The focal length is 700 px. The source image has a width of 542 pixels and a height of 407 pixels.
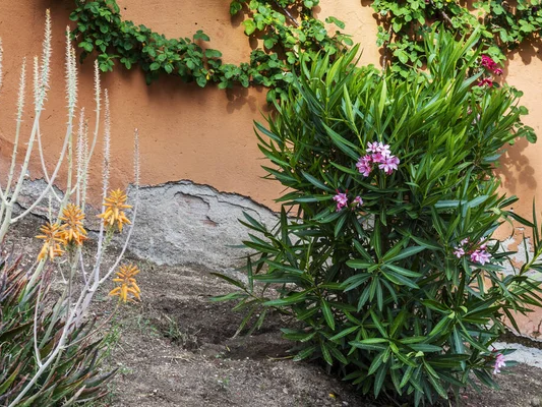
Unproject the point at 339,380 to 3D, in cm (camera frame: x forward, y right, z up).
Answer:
(332, 32, -84)

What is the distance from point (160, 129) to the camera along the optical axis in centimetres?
458

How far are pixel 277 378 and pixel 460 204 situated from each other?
114cm

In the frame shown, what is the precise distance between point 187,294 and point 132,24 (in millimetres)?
1735

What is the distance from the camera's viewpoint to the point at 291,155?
3.17 m

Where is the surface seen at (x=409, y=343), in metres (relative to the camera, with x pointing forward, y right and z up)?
(2.95, 0.58, -0.59)

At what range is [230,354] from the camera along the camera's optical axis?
348cm

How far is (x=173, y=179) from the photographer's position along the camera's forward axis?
460 centimetres

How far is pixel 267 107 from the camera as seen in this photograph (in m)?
4.64

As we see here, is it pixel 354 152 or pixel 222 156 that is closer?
pixel 354 152

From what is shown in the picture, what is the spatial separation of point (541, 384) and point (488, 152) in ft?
5.02

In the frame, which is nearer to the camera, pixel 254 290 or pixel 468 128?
pixel 468 128

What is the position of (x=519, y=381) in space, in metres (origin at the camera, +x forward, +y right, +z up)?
(3.92, 1.39, -0.99)

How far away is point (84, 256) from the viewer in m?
4.26

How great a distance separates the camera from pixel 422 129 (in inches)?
116

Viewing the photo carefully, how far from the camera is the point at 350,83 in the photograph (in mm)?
3137

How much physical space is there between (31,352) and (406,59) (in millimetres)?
3325

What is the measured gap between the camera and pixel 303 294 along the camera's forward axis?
314 centimetres

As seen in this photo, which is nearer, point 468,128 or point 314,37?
point 468,128

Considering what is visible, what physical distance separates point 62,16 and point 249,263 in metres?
2.15

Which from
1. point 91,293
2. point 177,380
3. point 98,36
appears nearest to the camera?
point 91,293

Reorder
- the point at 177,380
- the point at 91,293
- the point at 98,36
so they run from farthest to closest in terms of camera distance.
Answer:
the point at 98,36, the point at 177,380, the point at 91,293

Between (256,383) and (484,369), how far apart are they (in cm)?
103
